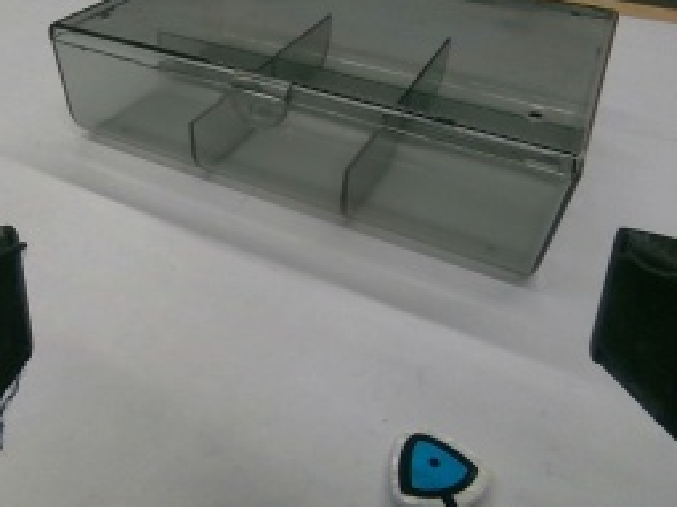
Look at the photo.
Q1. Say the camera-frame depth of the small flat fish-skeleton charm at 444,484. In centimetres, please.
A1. Approx. 12.9 centimetres

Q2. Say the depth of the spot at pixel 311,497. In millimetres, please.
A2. Approx. 129 millimetres

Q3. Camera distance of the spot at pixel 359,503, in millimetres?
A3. Approx. 130 millimetres

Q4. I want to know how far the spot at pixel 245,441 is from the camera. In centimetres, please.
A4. Approx. 13.6 centimetres

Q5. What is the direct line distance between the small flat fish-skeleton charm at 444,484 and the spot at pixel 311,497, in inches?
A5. Approx. 1.1 inches

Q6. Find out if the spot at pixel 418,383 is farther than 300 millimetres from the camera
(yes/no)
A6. No

